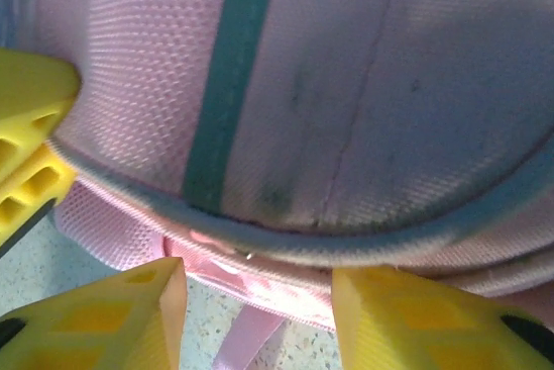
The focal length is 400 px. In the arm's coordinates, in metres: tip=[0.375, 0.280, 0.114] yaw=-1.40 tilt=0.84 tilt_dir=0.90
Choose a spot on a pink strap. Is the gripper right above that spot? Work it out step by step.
Pink strap: pixel (246, 345)
Where the gripper would land: (258, 278)
Offset right in the picture ≈ -0.079 m
Offset up in the picture ≈ -0.064 m
Picture right, in the arm's axes = (cos(yaw), sin(yaw)) = (cos(-1.40), sin(-1.40)) = (0.170, -0.985)
Picture up, in the arm's axes = (-sin(yaw), cos(yaw)) = (0.985, 0.170)
Move = offset right * picture right + offset up * picture up = -0.079 * (0.170, -0.985) + (-0.064) * (0.985, 0.170) = (-0.076, 0.067) m
Goal = tip + move = (0.375, 0.280) + (-0.076, 0.067) = (0.299, 0.347) m
Length of the move = sqrt((-0.076)^2 + 0.067^2) = 0.101 m
Lined up (within 0.02 m)? 0.101 >= 0.02, so no
